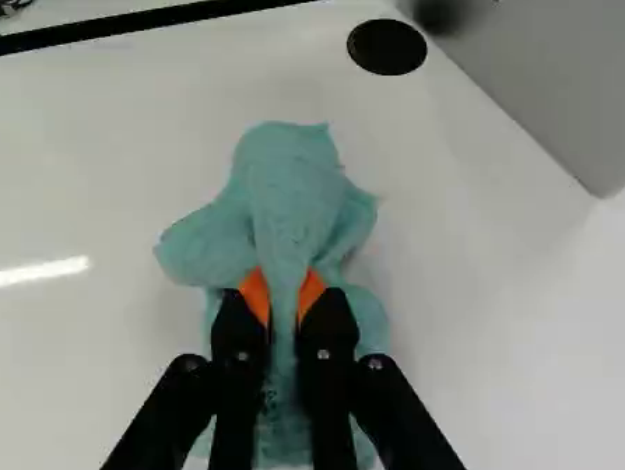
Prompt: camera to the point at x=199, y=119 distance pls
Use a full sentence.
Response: The distance between the camera and the point at x=199, y=119 comes out to 0.323 m.

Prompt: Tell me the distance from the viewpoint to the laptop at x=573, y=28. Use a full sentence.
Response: From the viewpoint of this photo, the laptop at x=573, y=28 is 0.249 m away.

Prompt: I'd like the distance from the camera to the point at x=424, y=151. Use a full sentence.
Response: From the viewpoint of this photo, the point at x=424, y=151 is 0.329 m away.

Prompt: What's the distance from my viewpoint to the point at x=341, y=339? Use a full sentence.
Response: The point at x=341, y=339 has a depth from the camera of 0.129 m.

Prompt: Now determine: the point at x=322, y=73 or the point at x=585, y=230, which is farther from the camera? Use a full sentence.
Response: Comparing the point at x=585, y=230 and the point at x=322, y=73, the more distant object is the point at x=322, y=73.

